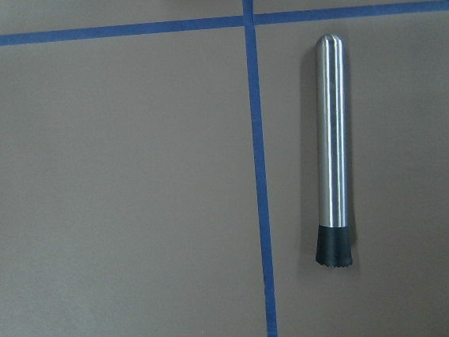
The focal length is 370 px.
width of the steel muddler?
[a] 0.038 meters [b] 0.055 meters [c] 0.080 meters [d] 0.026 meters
d
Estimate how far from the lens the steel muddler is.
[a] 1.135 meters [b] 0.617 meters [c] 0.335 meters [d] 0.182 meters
c
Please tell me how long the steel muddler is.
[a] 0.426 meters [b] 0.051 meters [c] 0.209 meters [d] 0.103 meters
c
